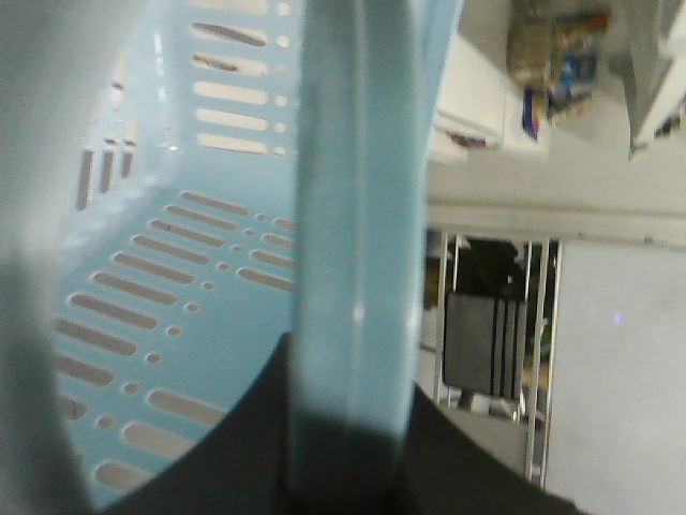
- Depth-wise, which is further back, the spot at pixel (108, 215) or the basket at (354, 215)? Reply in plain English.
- Of the two, the spot at pixel (108, 215) and the basket at (354, 215), the farther is the spot at pixel (108, 215).
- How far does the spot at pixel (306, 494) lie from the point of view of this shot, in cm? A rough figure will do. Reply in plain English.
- The z-distance from the camera to the spot at pixel (306, 494) is 8cm.
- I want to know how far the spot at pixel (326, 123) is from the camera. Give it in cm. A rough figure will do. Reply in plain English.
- From the viewpoint of this photo, the spot at pixel (326, 123) is 7cm away.
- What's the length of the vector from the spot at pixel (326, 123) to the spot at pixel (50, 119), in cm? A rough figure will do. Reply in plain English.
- The straight-line distance between the spot at pixel (326, 123) and the spot at pixel (50, 119) is 6cm.
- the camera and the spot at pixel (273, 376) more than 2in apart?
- yes
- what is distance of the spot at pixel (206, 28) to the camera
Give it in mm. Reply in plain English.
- In camera coordinates, the spot at pixel (206, 28) has a depth of 299mm.
